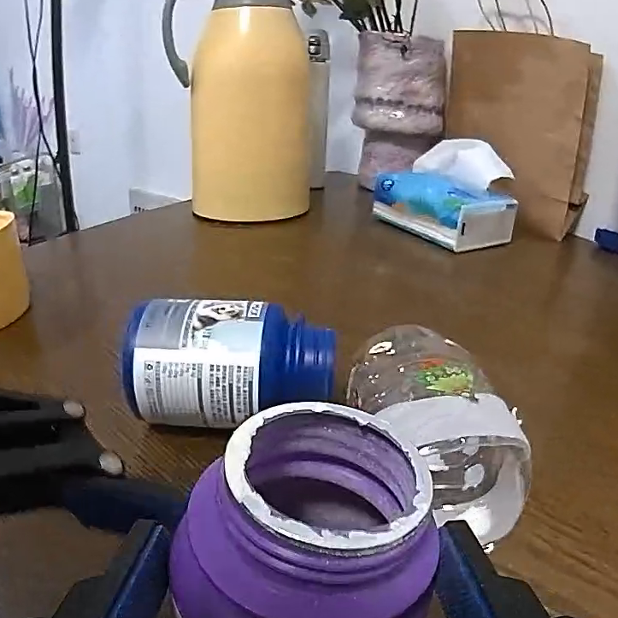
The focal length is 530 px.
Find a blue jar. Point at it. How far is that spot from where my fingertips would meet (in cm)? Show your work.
Where the fingertips would meet: at (304, 533), depth ≈ 12.9 cm
Blue jar: at (202, 363), depth ≈ 22.9 cm
Forward = object depth − fingertip depth = 22.9 − 12.9 = 10.0 cm
Right of the fingertips ≈ -4.4 cm
Down from the fingertips ≈ -4.7 cm
Straight-line distance = √(forward² + right² + down²) = √(10.0² + (-4.4)² + (-4.7)²) = 11.9 cm
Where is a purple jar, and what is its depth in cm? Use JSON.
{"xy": [306, 537], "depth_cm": 9.0}
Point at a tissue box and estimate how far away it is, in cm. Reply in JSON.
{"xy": [462, 220], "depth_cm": 48.5}
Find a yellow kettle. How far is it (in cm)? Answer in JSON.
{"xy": [249, 78], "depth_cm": 47.1}
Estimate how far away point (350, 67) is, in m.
0.708
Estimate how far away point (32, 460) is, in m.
0.135
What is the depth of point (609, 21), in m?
0.454
